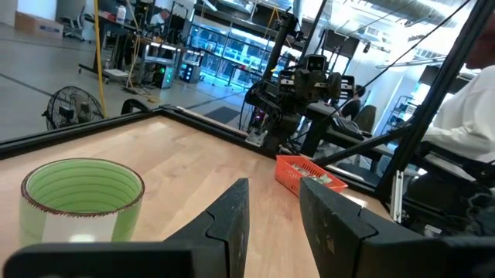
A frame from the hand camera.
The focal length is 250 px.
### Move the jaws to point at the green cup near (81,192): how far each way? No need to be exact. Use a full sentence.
Lining up the fingers on the green cup near (81,192) means moving them 7 inches to the left and 3 inches down.

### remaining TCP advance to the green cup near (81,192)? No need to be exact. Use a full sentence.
Along the tool axis, the green cup near (81,192) sits beyond the tool tip by 4 inches.

